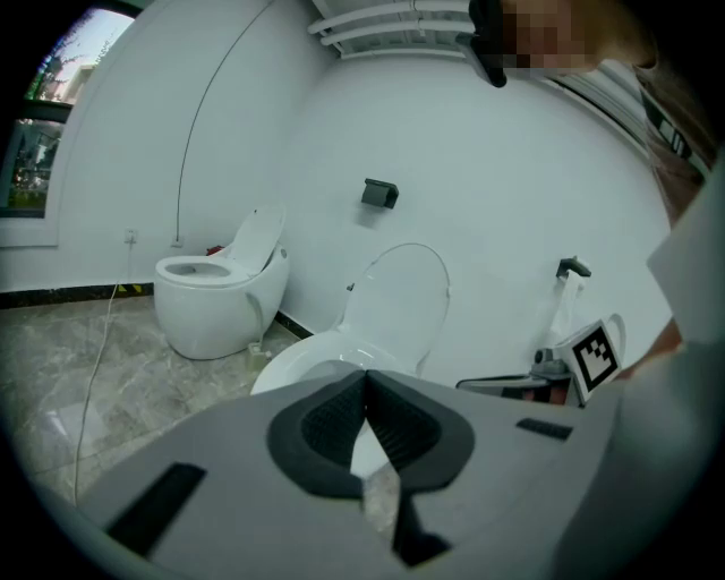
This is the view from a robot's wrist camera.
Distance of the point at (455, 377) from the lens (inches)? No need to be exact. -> approx. 32 in
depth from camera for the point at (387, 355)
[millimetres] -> approx. 567 mm
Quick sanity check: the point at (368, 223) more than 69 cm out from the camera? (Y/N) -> Y
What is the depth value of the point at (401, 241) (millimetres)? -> approx. 878 mm
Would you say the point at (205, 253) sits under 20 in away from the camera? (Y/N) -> N
